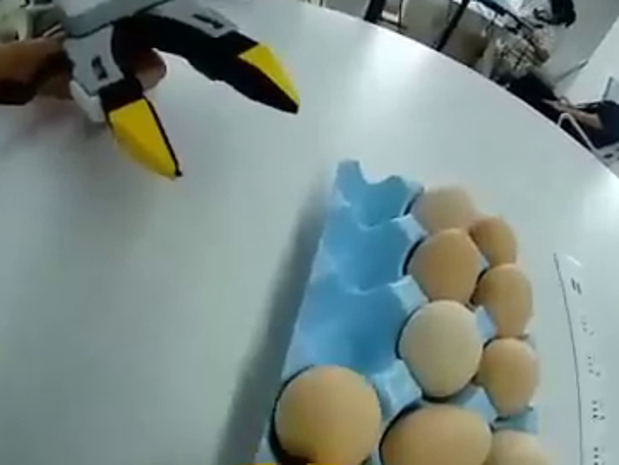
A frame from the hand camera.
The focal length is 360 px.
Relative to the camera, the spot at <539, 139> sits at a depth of 52.2 cm.
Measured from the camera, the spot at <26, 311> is 14.7 cm away.
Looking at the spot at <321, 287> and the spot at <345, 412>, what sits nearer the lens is the spot at <345, 412>.
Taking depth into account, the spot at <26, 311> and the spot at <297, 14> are 56.1 cm apart.
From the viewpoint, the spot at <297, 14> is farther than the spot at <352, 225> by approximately 31.4 cm.
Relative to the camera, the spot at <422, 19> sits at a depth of 213.8 cm.
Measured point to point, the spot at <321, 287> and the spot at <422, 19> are 262.6 cm apart.
